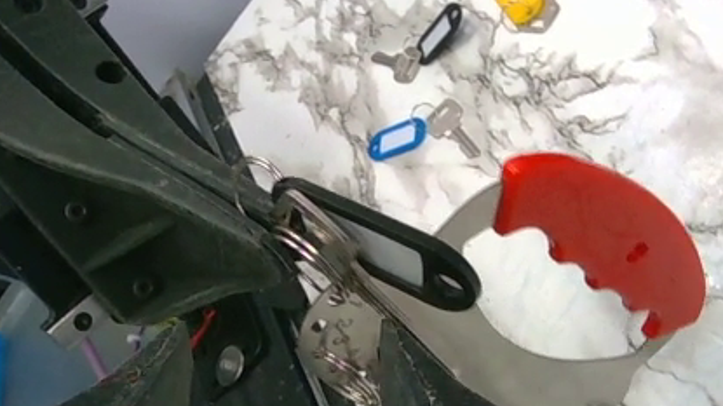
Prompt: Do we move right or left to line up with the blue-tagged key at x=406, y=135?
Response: right

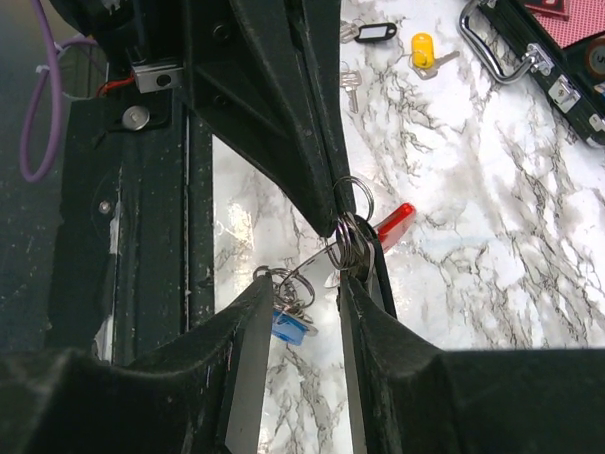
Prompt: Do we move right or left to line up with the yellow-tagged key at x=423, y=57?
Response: right

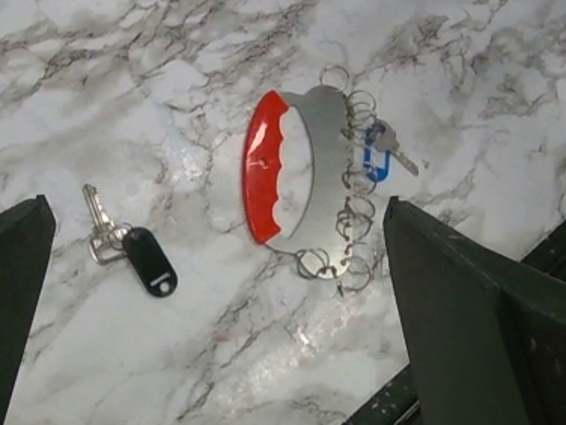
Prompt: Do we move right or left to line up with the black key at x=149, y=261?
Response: left

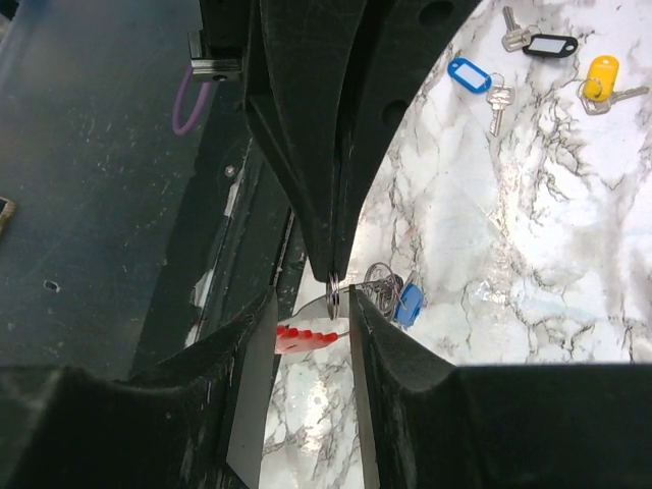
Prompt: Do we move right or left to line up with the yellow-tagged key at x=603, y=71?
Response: right

